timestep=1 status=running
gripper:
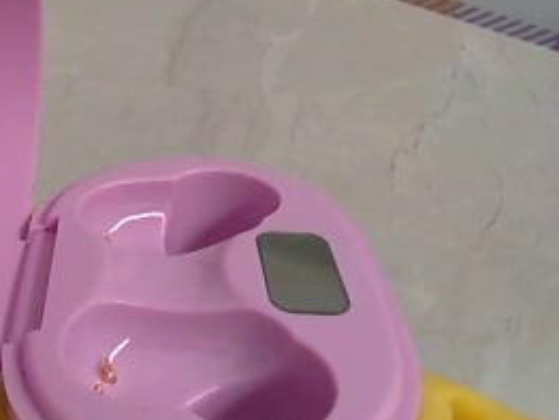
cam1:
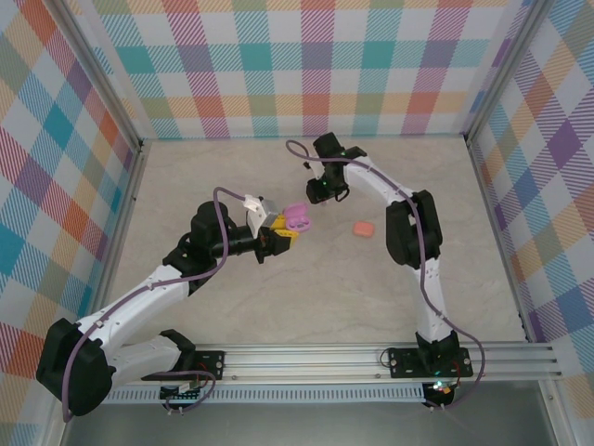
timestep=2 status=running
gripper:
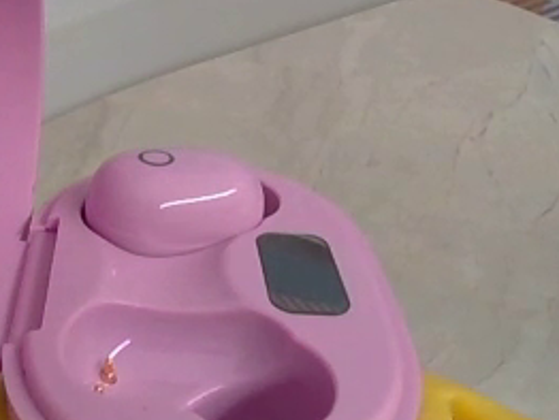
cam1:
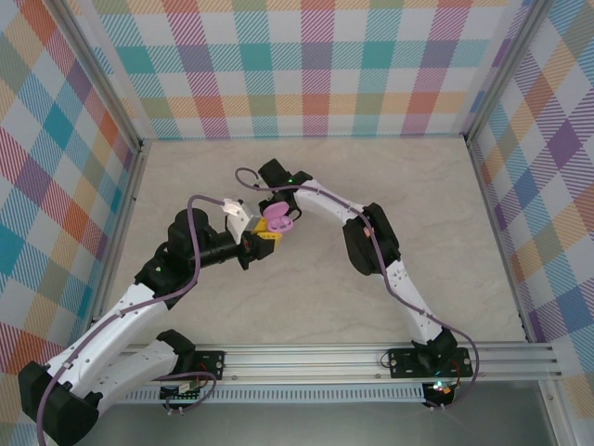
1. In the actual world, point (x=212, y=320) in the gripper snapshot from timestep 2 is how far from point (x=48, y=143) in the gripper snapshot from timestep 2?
approx 17.4 inches
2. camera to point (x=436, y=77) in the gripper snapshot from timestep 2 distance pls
It's about 24.4 inches away.
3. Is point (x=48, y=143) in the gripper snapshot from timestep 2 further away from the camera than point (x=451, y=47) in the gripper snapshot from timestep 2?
No.
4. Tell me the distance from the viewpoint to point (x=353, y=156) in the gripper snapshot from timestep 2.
I'd say 21.4 inches.
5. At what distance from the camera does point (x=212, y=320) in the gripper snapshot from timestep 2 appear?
Estimated at 3.3 inches.
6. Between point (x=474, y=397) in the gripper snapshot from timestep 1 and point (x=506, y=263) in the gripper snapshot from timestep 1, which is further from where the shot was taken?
It would be point (x=506, y=263) in the gripper snapshot from timestep 1.
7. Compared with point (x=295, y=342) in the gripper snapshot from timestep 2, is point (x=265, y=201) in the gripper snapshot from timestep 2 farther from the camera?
Yes.
